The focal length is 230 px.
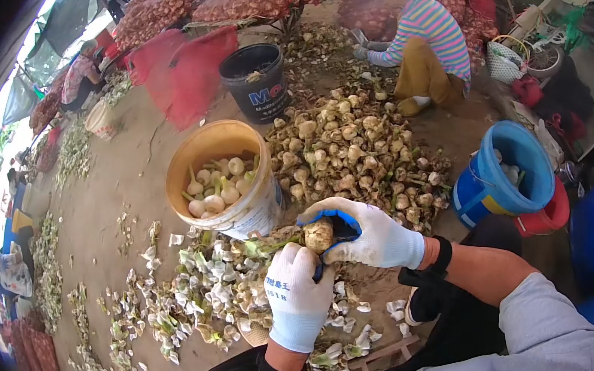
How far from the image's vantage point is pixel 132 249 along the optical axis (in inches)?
39.22

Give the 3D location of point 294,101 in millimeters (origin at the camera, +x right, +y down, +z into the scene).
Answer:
(-17, -426, 1118)

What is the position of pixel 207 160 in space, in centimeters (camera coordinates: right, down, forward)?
(-31.8, -9.0, 77.4)

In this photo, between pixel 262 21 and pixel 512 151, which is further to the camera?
pixel 262 21

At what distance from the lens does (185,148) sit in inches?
26.30

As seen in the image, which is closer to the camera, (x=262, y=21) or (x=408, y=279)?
(x=408, y=279)

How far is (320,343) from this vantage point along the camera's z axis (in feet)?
2.198

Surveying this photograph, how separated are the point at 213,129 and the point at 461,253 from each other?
0.730 m

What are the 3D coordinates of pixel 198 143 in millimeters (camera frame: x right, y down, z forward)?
(-326, -142, 704)

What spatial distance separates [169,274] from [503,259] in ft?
3.880

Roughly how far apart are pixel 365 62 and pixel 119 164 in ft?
5.907

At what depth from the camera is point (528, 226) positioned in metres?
0.639

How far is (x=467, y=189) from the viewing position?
697 mm

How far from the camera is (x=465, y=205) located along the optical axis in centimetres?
72.8

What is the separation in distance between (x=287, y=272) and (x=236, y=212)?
323mm

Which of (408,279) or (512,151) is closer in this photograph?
(408,279)

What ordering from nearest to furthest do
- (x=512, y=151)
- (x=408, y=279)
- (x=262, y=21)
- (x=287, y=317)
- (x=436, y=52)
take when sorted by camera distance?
(x=287, y=317) < (x=408, y=279) < (x=512, y=151) < (x=436, y=52) < (x=262, y=21)

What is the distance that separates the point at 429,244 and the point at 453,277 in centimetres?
6.8

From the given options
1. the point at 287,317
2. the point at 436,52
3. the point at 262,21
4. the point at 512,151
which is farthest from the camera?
the point at 262,21

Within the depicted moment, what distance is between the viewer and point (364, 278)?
2.492 ft

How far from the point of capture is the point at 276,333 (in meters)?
0.264

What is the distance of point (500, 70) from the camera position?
3.383ft

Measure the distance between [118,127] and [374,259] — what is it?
84.87 inches
